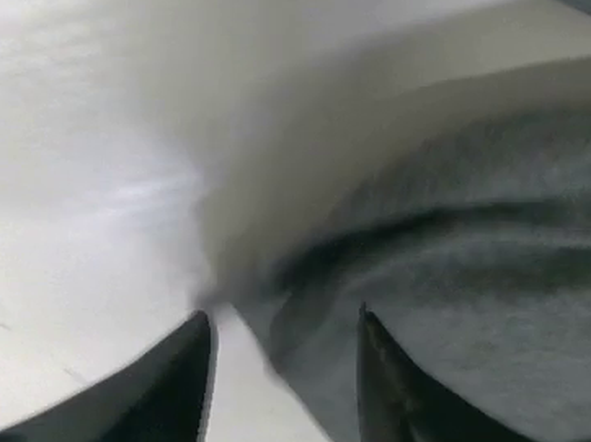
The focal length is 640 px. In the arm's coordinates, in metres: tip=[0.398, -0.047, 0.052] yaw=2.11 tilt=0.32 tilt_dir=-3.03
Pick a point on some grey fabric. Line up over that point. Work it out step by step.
Grey fabric: pixel (570, 294)
Going straight down, the gripper lands at: (269, 229)
Offset right in the image ≈ 0.080 m
Offset up in the image ≈ -0.012 m
Image right, in the arm's axes = (cos(yaw), sin(yaw)) = (cos(2.11), sin(2.11)) = (-0.513, 0.858)
Image up, in the arm's axes = (-sin(yaw), cos(yaw)) = (-0.858, -0.513)
Move = offset right × image right + offset up × image up = 0.080 × (-0.513, 0.858) + (-0.012) × (-0.858, -0.513) = (-0.031, 0.075) m
Target = tip + move = (0.398, -0.047) + (-0.031, 0.075) = (0.367, 0.028) m
Distance to move = √((-0.031)² + 0.075²) = 0.081 m
Lined up before the move (within 0.02 m)? 0.081 ≥ 0.02, so no
